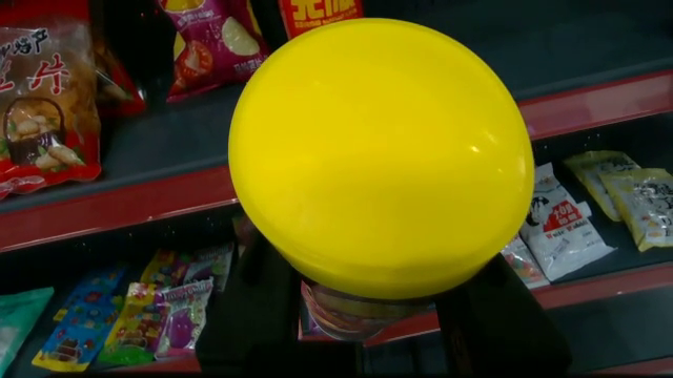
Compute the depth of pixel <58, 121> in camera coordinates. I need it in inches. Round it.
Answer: 14
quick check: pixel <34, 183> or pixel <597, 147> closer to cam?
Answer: pixel <34, 183>
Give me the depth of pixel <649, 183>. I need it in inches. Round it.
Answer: 26
